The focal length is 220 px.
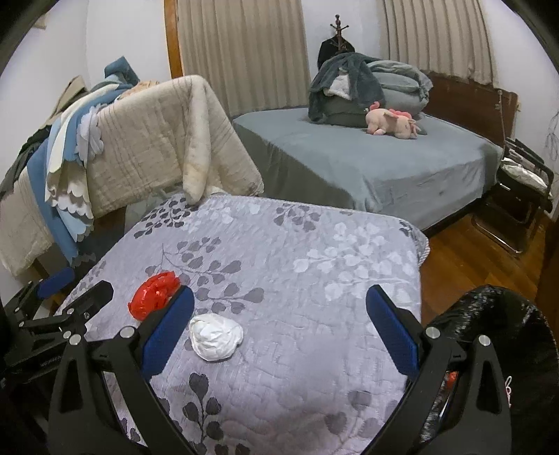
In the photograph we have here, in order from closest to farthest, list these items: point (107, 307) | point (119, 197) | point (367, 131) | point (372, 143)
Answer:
point (107, 307)
point (119, 197)
point (372, 143)
point (367, 131)

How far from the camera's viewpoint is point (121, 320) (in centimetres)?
23.4

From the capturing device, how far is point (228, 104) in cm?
205.7

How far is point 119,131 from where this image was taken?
0.363 m

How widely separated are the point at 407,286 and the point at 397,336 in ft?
0.671

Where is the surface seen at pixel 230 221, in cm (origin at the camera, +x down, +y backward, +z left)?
(-1.5, -39.9, 9.6)

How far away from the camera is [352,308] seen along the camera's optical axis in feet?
0.763

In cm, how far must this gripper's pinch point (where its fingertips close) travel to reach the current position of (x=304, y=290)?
14.4

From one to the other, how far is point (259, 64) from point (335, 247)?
8.111 ft

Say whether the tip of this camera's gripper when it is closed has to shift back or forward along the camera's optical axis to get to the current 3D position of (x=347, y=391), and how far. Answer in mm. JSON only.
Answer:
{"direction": "forward", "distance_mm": 27}

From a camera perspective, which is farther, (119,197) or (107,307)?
(119,197)

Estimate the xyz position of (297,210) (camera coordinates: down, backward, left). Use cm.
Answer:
(-3.5, -39.4, -3.2)

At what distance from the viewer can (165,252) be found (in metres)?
0.346

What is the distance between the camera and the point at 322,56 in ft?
6.626

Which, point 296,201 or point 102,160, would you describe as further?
point 296,201

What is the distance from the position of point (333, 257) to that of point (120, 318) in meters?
0.340

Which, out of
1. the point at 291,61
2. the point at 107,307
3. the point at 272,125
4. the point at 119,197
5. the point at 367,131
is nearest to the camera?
the point at 107,307

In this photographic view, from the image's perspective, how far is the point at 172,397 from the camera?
0.513 ft

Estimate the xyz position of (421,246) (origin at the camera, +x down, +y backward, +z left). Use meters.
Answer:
(0.033, -0.359, -0.280)

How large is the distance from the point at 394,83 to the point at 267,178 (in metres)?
1.019

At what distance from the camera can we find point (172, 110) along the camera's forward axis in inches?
15.77

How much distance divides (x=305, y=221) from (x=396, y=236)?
0.520 ft

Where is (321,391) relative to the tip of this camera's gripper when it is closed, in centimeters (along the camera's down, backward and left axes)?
(12.0, -3.3, -3.9)

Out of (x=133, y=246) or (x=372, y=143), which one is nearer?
(x=133, y=246)

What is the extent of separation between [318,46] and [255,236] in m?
2.895

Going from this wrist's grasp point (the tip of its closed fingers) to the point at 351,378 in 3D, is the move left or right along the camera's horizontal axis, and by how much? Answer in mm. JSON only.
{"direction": "right", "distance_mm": 69}

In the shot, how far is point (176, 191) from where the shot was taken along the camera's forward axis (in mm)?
539
